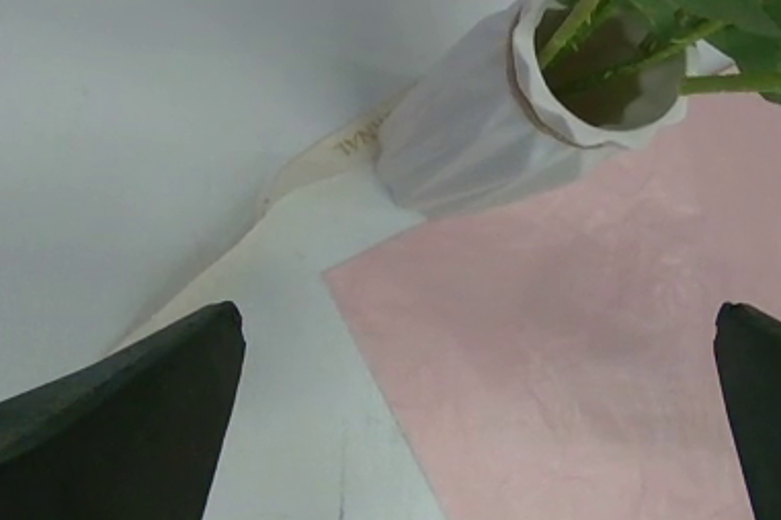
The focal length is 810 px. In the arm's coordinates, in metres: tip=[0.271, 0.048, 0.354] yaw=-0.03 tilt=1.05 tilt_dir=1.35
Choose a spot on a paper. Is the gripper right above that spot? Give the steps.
Paper: at (536, 330)
Spot straight below the gripper: (295, 328)
Gap right in the image ≈ 0.149 m
Gap up in the image ≈ 0.000 m
Image right, in the arm's axes = (cos(yaw), sin(yaw)) = (cos(-0.03), sin(-0.03)) = (1.000, -0.030)
Image up, in the arm's axes = (-sin(yaw), cos(yaw)) = (0.030, 1.000)
Move = gap right × image right + gap up × image up = 0.149 × (1.000, -0.030) + 0.000 × (0.030, 1.000) = (0.149, -0.004) m
Target = tip + move = (0.271, 0.048) + (0.149, -0.004) = (0.420, 0.044) m
Length of the move = √(0.149² + (-0.004)²) = 0.149 m
Lined up (within 0.02 m)? 0.149 ≥ 0.02, so no
